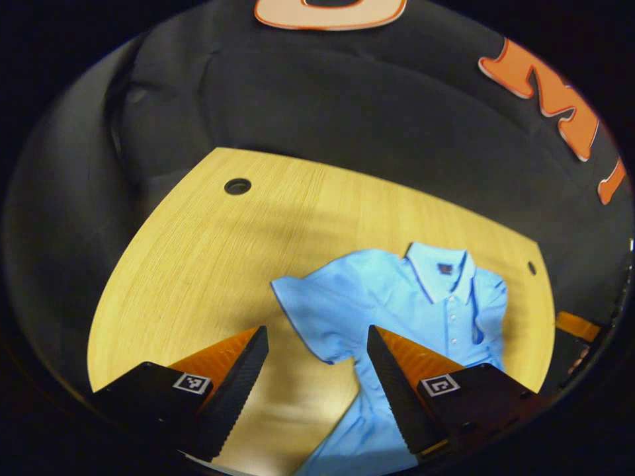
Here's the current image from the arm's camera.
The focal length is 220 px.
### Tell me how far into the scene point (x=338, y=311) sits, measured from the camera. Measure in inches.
10.9 in

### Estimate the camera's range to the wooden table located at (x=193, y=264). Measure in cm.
29.4 cm

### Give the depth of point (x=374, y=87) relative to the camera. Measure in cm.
27.0 cm

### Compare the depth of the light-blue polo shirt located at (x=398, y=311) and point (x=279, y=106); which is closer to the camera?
the light-blue polo shirt located at (x=398, y=311)

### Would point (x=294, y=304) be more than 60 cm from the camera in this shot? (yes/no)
no

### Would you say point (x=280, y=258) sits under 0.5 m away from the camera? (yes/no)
yes

